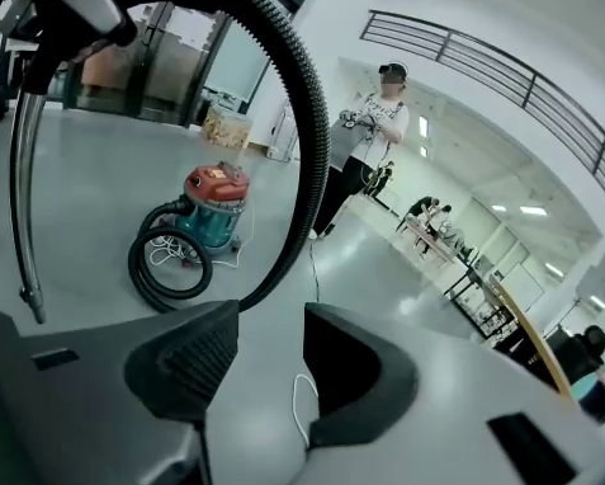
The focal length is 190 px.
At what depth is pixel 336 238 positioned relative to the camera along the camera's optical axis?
2.12 metres

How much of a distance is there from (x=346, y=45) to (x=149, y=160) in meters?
4.06

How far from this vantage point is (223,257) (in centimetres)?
103.4

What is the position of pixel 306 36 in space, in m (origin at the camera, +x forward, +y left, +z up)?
(2.015, -0.201, 3.195)

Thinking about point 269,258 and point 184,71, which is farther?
point 184,71

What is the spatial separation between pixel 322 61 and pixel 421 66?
172.5 centimetres

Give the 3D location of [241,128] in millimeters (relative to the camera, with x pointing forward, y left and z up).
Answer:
(2482, 894, 1714)

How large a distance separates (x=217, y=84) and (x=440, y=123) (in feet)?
14.67

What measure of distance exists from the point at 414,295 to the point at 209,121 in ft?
11.50

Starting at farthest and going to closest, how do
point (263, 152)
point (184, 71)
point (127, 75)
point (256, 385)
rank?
point (263, 152), point (184, 71), point (127, 75), point (256, 385)

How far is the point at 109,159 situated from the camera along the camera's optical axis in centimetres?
94.9

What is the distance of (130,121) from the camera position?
4.908 ft

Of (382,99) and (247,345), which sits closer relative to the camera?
(247,345)

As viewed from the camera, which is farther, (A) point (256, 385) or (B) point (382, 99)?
(B) point (382, 99)

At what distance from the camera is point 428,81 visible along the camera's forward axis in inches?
85.05

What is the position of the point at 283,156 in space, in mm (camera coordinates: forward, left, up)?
(3562, 352, 1703)

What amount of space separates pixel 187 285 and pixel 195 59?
2856mm

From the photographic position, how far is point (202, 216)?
78.5cm

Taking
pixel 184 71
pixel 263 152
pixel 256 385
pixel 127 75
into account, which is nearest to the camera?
pixel 256 385

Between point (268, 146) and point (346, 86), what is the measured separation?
2380 millimetres

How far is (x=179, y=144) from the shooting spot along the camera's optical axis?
1779 millimetres

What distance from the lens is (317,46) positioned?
7.452 ft

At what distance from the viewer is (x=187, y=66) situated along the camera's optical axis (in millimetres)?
1587
